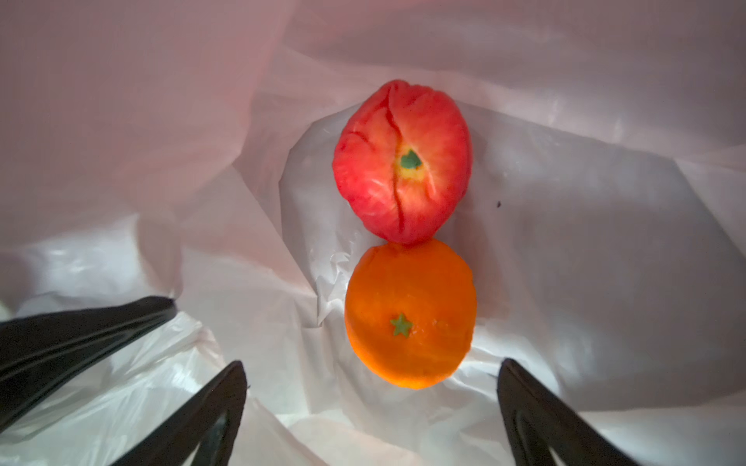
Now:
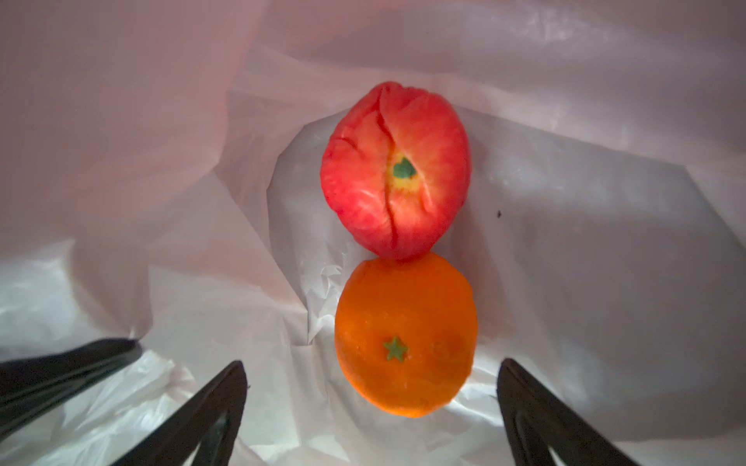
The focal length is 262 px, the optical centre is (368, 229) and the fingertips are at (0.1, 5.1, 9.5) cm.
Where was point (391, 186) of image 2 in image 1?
[399, 176]
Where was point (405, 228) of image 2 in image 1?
[411, 215]
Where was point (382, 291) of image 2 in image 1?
[390, 273]
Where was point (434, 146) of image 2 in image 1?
[438, 139]
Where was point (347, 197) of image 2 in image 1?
[359, 185]
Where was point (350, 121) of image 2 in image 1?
[361, 116]
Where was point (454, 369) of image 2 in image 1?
[455, 344]
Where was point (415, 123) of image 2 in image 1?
[421, 118]
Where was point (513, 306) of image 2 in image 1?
[511, 290]
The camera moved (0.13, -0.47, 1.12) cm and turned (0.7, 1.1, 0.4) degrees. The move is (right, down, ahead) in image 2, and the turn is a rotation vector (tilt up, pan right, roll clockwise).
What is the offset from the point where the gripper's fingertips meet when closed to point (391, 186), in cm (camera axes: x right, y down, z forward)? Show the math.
In image 1: (399, 176)
Lens distortion: small
Without the rotation = (399, 176) rotated by (-0.7, -1.1, -0.4) degrees = (393, 179)
Parallax in y = 179 - 186 = -7 px, too small to triangulate
Depth ~ 10.8 cm
Right of the camera = (x - centre x) * depth / focal length = (391 - 368) * 10.8 / 262 = 0.9 cm
Down from the camera = (y - centre y) * depth / focal length = (186 - 229) * 10.8 / 262 = -1.8 cm
Offset = (right, down, depth) - fingertips = (0.9, -1.8, 10.8) - (0.1, 5.1, 9.5) = (0.8, -6.9, 1.3) cm
Would closing now pinch that exact spot? no
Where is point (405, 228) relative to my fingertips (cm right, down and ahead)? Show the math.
In image 1: (411, 215)
Lens distortion: small, but non-square pixels can throw off triangulation
Depth ~ 11.1 cm
Right of the camera = (x - centre x) * depth / focal length = (405 - 368) * 11.1 / 262 = 1.6 cm
Down from the camera = (y - centre y) * depth / focal length = (228 - 229) * 11.1 / 262 = 0.0 cm
Offset = (right, down, depth) - fingertips = (1.6, 0.0, 11.1) - (0.1, 5.1, 9.5) = (1.5, -5.1, 1.6) cm
Would closing now pinch that exact spot? no
